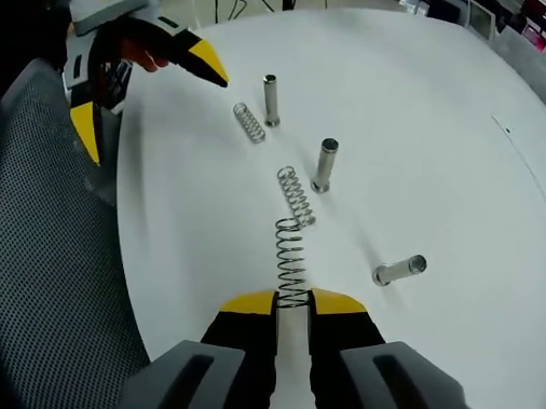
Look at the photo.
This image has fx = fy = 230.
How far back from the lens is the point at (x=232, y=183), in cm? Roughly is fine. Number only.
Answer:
20
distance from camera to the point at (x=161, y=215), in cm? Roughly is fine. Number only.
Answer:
19
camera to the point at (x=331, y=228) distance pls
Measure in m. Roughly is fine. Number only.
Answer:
0.18
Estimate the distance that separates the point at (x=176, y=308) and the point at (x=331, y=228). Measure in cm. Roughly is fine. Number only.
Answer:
14
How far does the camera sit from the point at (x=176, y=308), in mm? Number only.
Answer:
160
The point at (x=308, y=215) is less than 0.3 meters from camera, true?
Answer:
Yes.
